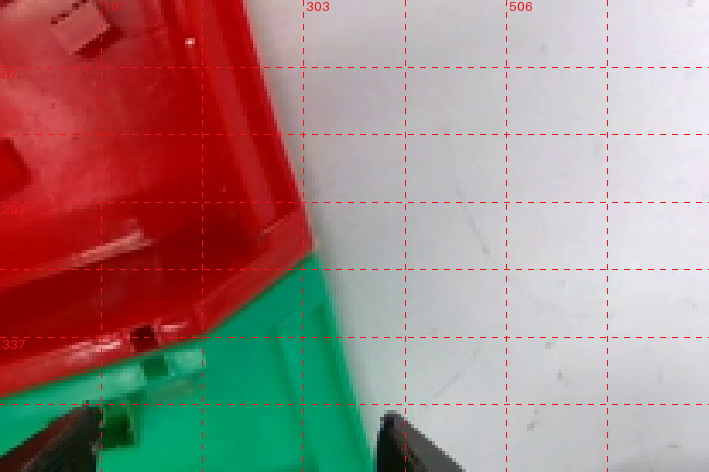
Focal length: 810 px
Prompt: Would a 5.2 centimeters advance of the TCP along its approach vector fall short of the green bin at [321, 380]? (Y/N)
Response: Y

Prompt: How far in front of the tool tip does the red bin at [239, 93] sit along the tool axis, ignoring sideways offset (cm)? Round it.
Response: 13 centimeters

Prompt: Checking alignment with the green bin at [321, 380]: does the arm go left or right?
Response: right

